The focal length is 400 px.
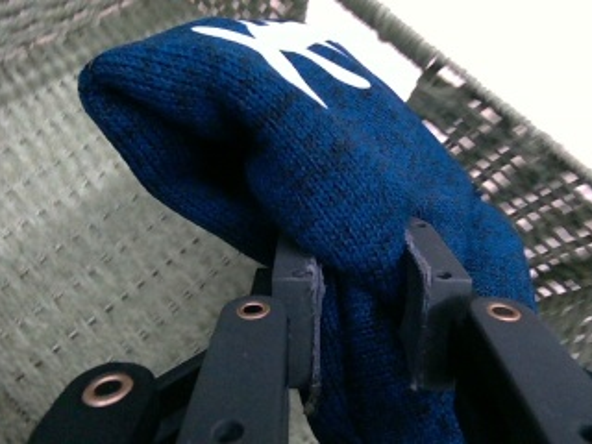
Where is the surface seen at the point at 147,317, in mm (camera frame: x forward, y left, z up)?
(239, 87, -56)

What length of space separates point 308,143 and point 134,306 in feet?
0.638

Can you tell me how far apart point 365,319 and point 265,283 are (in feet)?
0.078

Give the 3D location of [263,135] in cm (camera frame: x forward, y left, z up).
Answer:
(8.6, 0.7, 1.8)

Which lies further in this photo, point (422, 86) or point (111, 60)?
point (422, 86)

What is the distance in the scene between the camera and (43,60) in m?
0.298

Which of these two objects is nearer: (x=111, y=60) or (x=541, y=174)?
(x=111, y=60)

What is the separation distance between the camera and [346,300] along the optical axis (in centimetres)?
9.0

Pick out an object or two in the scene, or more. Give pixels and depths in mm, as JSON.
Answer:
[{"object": "knit hat", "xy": [315, 167], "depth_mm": 86}, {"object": "basket", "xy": [47, 241], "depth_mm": 250}]

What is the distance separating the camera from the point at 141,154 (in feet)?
0.306

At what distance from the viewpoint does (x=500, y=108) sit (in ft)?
0.597

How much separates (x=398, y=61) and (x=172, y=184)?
0.515 ft

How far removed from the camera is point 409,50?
0.198 metres

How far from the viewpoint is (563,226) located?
0.644 ft

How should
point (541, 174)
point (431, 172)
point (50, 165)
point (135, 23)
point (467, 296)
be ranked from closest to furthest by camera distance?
point (467, 296) → point (431, 172) → point (541, 174) → point (50, 165) → point (135, 23)

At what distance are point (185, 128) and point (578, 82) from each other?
0.409 m

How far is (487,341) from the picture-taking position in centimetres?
6.2

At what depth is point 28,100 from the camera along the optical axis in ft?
0.936
